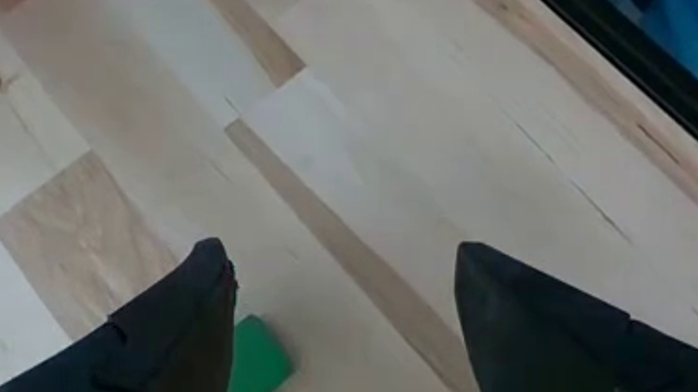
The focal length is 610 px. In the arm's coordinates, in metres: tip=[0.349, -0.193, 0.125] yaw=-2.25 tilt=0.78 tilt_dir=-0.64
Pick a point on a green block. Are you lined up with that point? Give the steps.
Green block: at (265, 370)
Spot straight below the gripper: (331, 357)
Gap right in the image ~ -0.022 m
Gap up in the image ~ -0.006 m
Image right, in the arm's axes = (cos(yaw), sin(yaw)) = (cos(-2.25), sin(-2.25)) = (-0.628, -0.778)
Image up, in the arm's axes = (-sin(yaw), cos(yaw)) = (0.778, -0.628)
Move = gap right * image right + gap up * image up = -0.022 * (-0.628, -0.778) + (-0.006) * (0.778, -0.628) = (0.009, 0.021) m
New position = tip + move = (0.349, -0.193) + (0.009, 0.021) = (0.358, -0.172) m
Distance to move = sqrt(0.009**2 + 0.021**2) = 0.023 m
Lined up (within 0.02 m)? 0.023 >= 0.02, so no
